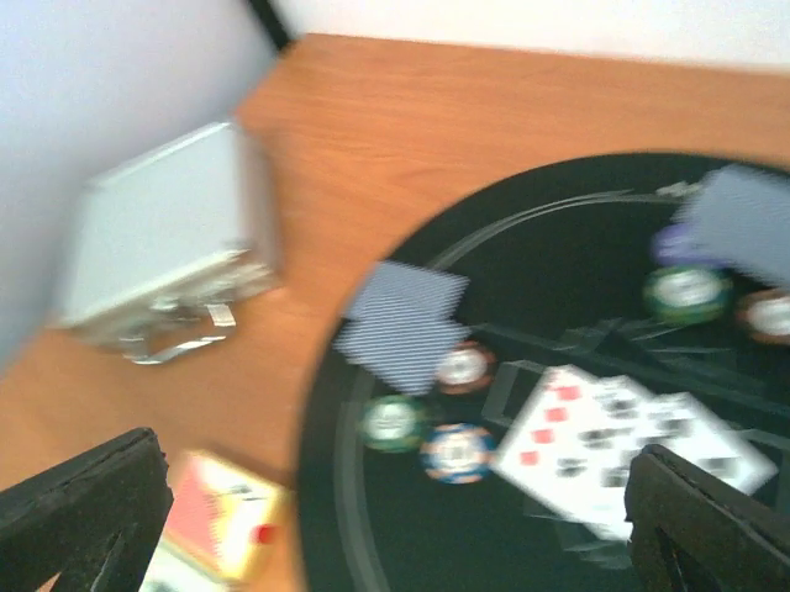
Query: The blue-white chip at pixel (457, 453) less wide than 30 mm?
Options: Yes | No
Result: No
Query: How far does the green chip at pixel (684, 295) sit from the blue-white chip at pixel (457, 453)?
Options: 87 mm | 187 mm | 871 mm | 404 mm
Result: 187 mm
